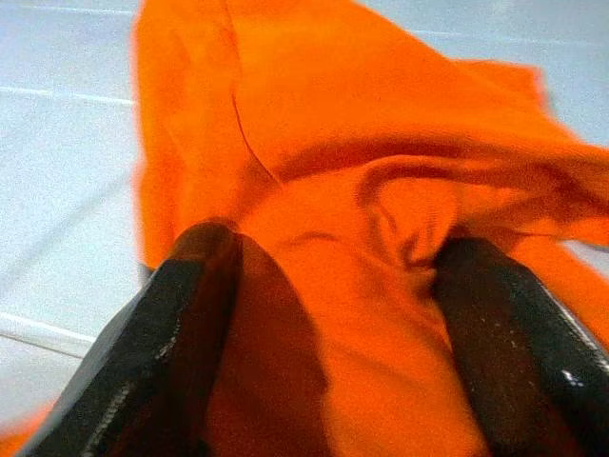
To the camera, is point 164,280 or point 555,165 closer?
point 164,280

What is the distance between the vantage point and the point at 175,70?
135mm

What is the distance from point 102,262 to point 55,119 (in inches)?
3.61

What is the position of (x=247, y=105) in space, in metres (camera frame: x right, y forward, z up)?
(-0.018, 0.115, 0.036)

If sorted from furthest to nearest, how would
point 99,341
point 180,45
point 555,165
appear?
point 180,45 > point 555,165 > point 99,341

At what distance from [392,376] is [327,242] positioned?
3.4cm

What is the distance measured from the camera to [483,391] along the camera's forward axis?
69mm

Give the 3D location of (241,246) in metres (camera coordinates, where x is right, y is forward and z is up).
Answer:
(-0.016, 0.096, -0.005)

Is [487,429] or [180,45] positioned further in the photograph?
[180,45]

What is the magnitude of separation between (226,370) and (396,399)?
35 millimetres

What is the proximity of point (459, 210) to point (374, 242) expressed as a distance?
0.074 ft

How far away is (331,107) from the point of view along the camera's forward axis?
105 mm

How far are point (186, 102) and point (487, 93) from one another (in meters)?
0.092

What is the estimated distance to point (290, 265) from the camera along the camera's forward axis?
0.093 metres

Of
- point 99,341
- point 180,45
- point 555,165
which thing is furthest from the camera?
point 180,45

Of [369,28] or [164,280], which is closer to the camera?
[164,280]

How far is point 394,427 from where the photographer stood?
0.071 metres

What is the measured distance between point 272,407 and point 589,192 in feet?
0.324

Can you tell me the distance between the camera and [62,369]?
9.4 centimetres

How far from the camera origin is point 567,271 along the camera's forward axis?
3.89 inches

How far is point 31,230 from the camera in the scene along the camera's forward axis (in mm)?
124

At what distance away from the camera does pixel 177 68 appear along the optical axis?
5.36 inches

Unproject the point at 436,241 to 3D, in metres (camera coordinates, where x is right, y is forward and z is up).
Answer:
(0.029, 0.086, -0.003)
